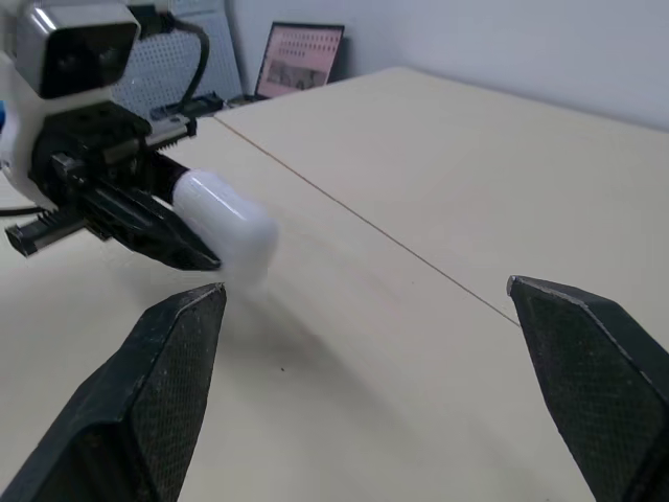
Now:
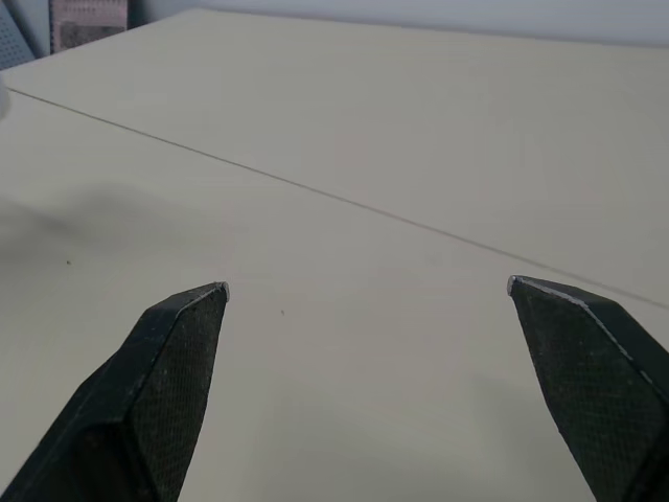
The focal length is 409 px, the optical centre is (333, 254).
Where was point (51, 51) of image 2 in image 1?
[257, 84]
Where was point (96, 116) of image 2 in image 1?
[309, 185]
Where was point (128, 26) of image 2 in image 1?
[329, 77]
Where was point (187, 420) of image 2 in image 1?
on the gripper
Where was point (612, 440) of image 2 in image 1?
on the gripper
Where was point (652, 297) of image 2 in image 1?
out of view
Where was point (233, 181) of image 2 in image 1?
[465, 326]
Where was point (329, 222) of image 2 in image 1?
hidden
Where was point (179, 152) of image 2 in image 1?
[398, 259]
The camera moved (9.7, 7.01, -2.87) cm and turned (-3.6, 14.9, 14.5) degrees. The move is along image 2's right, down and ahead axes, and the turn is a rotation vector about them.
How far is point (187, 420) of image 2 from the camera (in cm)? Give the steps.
Match in image 1: it moves with the camera, so can't triangulate
Estimated depth ≈ 7.4 cm
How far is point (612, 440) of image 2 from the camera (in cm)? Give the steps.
Match in image 1: it moves with the camera, so can't triangulate
Estimated depth ≈ 6.5 cm
